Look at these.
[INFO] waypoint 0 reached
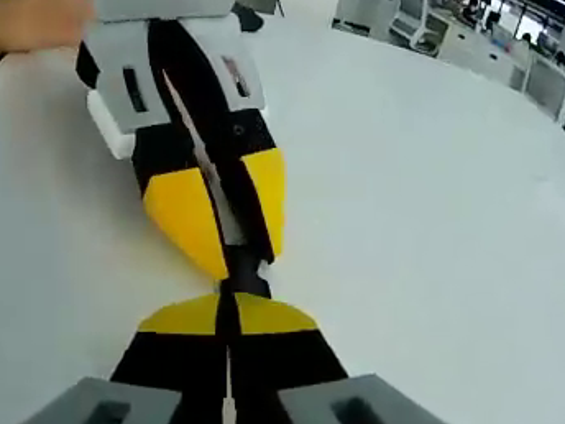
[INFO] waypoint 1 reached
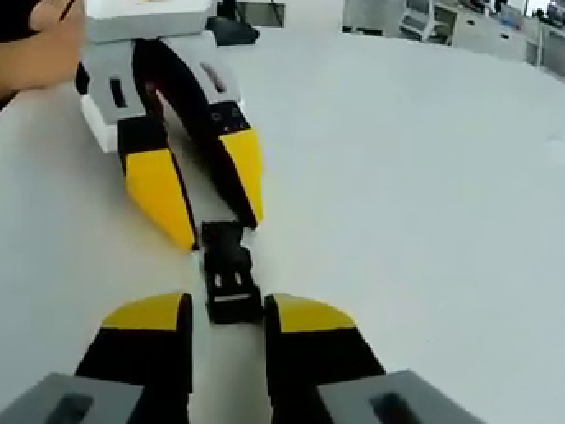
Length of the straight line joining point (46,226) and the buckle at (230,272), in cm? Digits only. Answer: 10.3
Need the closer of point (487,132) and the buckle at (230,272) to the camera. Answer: buckle at (230,272)
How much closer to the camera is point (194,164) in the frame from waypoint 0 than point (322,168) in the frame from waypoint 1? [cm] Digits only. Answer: 8.6
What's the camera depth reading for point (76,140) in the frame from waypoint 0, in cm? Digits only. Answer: 18.1
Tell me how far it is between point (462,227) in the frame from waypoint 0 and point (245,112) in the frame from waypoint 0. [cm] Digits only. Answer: 18.1
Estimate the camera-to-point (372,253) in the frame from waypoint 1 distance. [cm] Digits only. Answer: 17.2
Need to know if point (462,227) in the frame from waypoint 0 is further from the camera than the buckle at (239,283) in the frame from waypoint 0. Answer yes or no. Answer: yes
